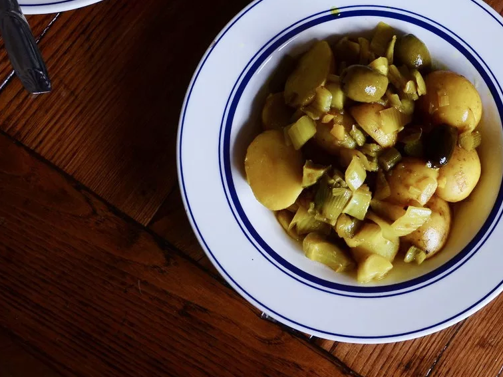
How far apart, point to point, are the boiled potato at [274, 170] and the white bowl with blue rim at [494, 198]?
14.0 cm
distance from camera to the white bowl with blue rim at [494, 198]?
52.8 cm
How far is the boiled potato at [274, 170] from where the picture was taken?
50.6 cm
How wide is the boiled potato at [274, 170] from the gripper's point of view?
3.6 cm
